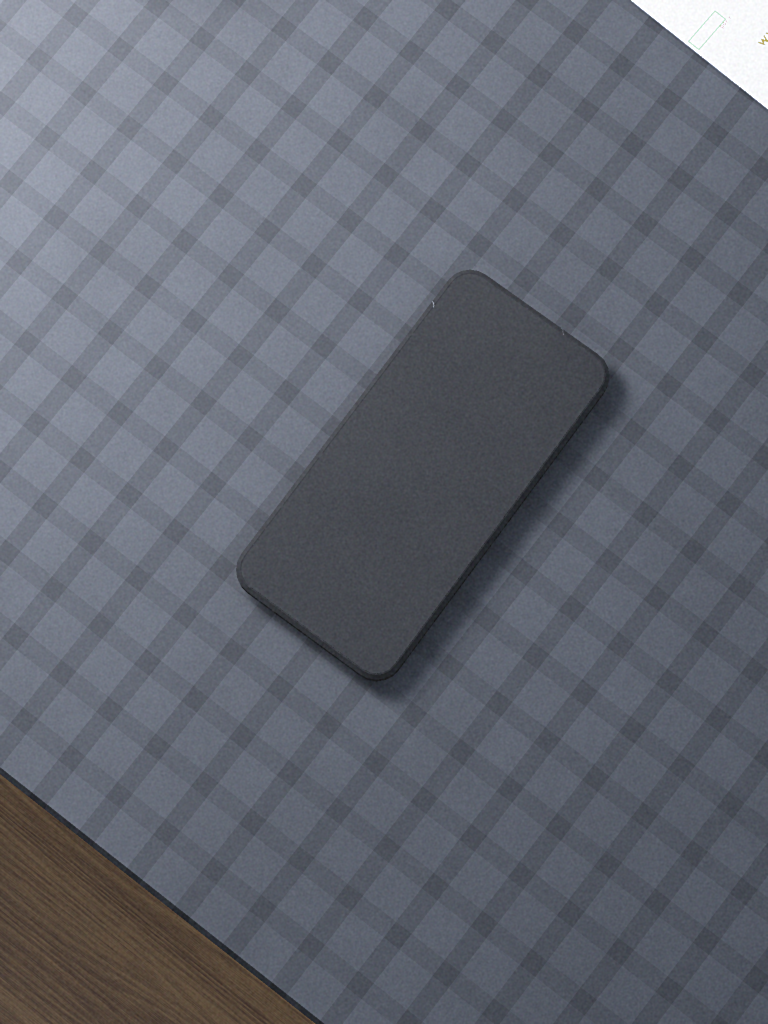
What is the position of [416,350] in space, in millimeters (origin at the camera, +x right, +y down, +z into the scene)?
(12, -59, 1050)

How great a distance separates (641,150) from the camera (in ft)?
3.514

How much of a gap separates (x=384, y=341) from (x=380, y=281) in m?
0.023

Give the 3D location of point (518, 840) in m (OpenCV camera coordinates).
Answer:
(0.048, 0.117, 1.026)

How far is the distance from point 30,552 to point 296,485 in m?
0.100

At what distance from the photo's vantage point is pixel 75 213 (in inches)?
42.12

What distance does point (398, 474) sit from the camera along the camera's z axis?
1042 mm

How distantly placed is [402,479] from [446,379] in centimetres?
4.0

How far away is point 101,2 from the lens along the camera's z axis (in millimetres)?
1085

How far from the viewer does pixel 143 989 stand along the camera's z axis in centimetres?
173.2

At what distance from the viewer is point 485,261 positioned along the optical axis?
1.064 m

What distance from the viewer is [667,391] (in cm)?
105.4

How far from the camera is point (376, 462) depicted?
1043 mm

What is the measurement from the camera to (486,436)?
1044 mm

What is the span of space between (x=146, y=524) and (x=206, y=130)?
0.493 feet

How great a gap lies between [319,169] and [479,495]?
0.453ft

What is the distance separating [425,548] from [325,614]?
0.141 ft

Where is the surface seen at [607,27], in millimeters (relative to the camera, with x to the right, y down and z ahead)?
(84, -181, 1080)
